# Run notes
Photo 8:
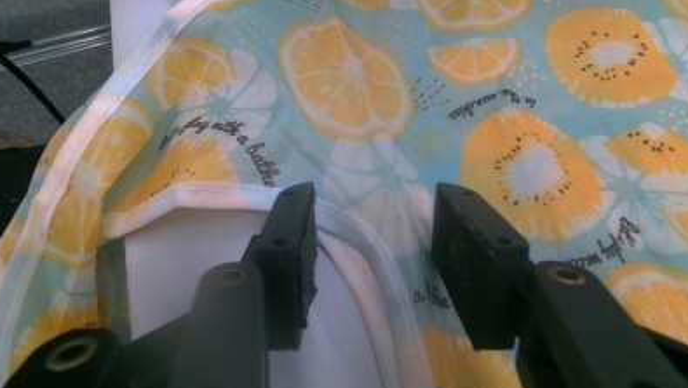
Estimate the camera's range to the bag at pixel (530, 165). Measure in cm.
About 12.4 cm

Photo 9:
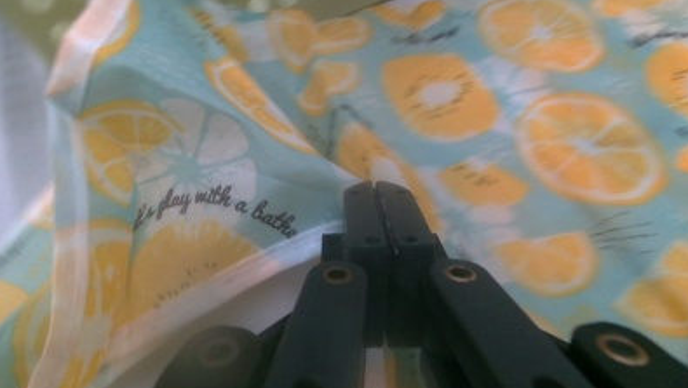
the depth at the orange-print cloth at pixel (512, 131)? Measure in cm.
About 13.7 cm

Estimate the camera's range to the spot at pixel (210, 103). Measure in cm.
About 13.2 cm

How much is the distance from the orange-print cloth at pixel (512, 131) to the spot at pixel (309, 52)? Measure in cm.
About 9.0 cm

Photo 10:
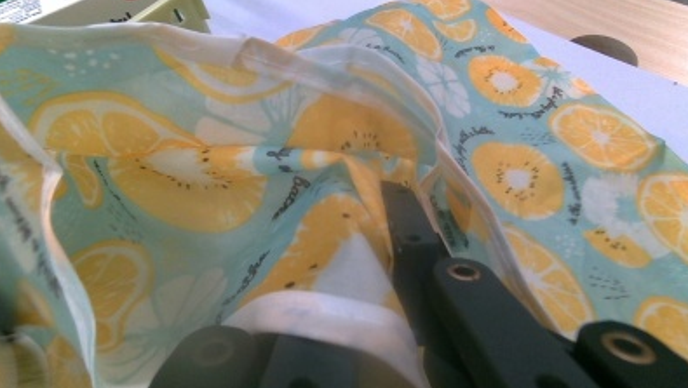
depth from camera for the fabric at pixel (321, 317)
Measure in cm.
About 6.2 cm

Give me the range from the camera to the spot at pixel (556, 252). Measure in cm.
About 17.0 cm

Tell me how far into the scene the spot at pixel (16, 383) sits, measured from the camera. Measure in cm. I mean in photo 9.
About 9.2 cm

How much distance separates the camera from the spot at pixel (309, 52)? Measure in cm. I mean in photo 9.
About 16.5 cm

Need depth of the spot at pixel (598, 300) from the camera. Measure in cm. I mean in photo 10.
About 15.8 cm

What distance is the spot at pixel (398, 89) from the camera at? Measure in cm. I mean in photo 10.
About 14.8 cm

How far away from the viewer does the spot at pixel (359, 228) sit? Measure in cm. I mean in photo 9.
About 8.4 cm

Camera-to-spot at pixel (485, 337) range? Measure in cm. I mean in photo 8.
About 7.6 cm

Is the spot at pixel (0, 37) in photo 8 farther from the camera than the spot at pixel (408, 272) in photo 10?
Yes

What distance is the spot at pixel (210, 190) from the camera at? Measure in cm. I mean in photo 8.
About 10.8 cm

